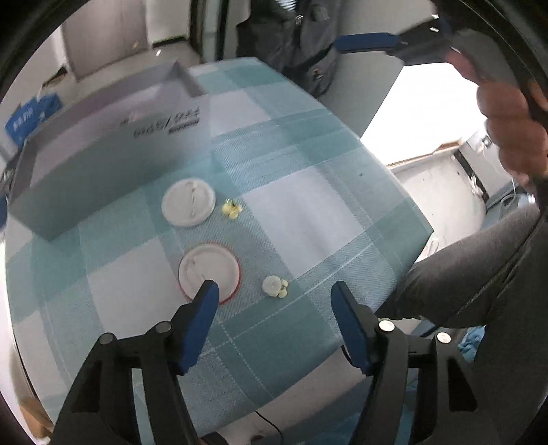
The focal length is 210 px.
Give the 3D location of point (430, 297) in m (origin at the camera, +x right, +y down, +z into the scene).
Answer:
(0.229, 0.093, 0.237)

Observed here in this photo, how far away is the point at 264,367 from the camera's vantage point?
0.376ft

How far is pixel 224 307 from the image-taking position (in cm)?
12.7

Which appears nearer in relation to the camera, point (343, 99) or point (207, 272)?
point (207, 272)

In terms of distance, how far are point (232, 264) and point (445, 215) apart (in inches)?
46.32

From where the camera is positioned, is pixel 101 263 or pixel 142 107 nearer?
pixel 101 263

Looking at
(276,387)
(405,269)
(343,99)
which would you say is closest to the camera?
(276,387)

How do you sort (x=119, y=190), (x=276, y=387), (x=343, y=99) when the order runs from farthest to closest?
1. (x=343, y=99)
2. (x=119, y=190)
3. (x=276, y=387)

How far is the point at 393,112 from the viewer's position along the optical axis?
1.137 feet

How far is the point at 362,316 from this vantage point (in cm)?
8.0

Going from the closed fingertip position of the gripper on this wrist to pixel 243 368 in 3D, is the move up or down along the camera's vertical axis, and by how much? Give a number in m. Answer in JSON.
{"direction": "down", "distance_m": 0.050}

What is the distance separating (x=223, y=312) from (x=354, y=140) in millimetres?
217

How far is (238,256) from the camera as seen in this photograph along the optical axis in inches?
5.59

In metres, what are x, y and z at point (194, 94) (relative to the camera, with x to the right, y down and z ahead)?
(-0.063, -0.111, 0.133)

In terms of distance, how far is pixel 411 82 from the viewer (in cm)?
26.8

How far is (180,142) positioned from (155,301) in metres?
0.115

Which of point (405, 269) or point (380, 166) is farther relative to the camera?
point (380, 166)

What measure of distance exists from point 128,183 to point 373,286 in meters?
0.210

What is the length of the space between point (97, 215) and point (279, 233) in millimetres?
153

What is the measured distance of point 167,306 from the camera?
0.392 ft

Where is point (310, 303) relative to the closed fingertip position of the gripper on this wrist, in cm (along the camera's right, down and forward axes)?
(2.5, 1.2, 0.7)

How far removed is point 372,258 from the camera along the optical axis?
0.517ft

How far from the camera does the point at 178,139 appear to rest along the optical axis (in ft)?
0.436

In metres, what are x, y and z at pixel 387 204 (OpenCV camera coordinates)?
(0.110, -0.028, 0.182)

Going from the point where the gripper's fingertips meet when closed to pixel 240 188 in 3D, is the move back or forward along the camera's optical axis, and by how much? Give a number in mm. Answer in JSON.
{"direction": "forward", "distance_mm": 32}

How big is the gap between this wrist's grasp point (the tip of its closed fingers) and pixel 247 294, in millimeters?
18

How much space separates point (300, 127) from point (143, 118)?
0.157m
